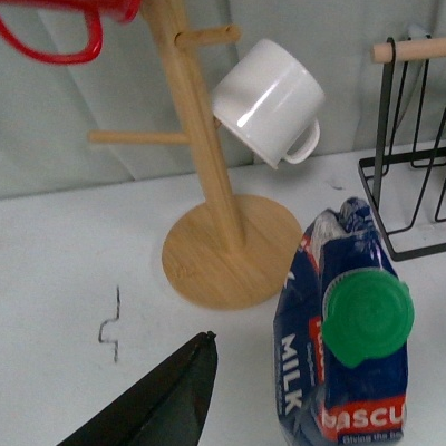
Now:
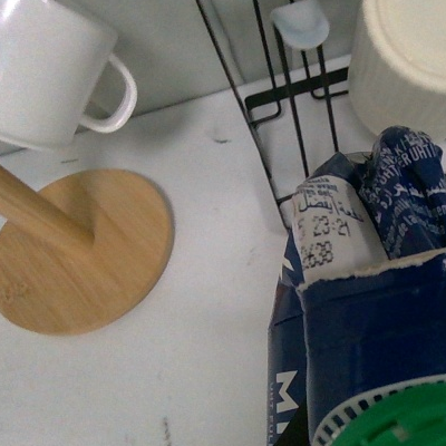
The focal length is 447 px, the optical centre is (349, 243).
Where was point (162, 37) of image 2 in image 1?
[322, 108]
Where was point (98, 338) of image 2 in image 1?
[244, 316]
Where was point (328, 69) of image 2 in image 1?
[420, 148]
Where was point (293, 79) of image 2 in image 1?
[395, 152]
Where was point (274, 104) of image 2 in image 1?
[384, 166]
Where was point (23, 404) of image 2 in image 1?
hidden
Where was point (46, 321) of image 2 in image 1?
[209, 296]
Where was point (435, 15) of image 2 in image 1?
out of view
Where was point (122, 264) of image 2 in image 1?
[268, 263]
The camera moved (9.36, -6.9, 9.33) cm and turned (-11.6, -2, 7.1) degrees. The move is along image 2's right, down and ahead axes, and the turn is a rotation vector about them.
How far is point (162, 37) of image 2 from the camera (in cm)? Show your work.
Same point in image 1: (322, 108)
Lens distortion: small
Without the rotation = (322, 108) rotated by (11.6, 2, -7.1) degrees = (312, 6)
Parallax in x = 312 - 162 = 150 px
Pixels from centre = 312 - 349 = -37 px
Depth = (focal length · move right - pixels from centre · move ahead) / parallax = (447 · 9.36 - (-37) · 9.33) / 150 = (4183.92 - (-345.21)) / 150 = 4529.13 / 150 = 30.2 cm
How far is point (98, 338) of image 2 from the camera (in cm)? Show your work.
Same point in image 1: (244, 316)
Lens distortion: small
Without the rotation = (244, 316) rotated by (11.6, 2, -7.1) degrees = (266, 236)
Parallax in x = 266 - 98 = 168 px
Pixels from centre = 266 - 349 = -83 px
Depth = (focal length · move right - pixels from centre · move ahead) / parallax = (447 · 9.36 - (-83) · 9.33) / 168 = (4183.92 - (-774.39)) / 168 = 4958.31 / 168 = 29.5 cm
